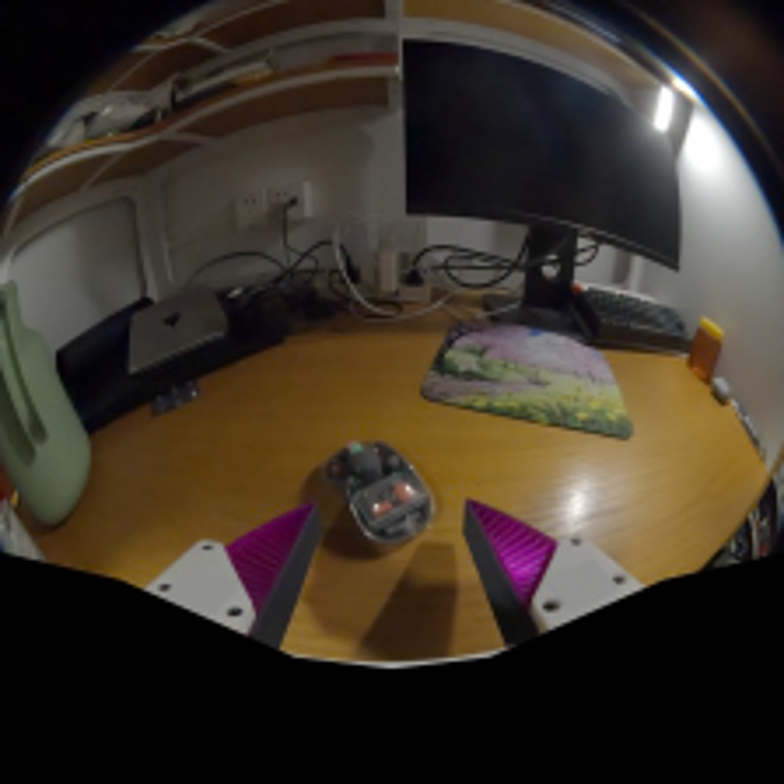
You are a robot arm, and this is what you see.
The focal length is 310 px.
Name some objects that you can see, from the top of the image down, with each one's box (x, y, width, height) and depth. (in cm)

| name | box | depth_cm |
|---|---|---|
| white wall socket | [266, 182, 49, 38] | 52.5 |
| white wall socket | [234, 189, 32, 39] | 53.6 |
| white power strip | [354, 284, 80, 20] | 57.0 |
| black keyboard | [570, 287, 120, 67] | 42.2 |
| floral mouse pad | [424, 322, 210, 116] | 36.8 |
| clear plastic container | [322, 441, 112, 105] | 20.4 |

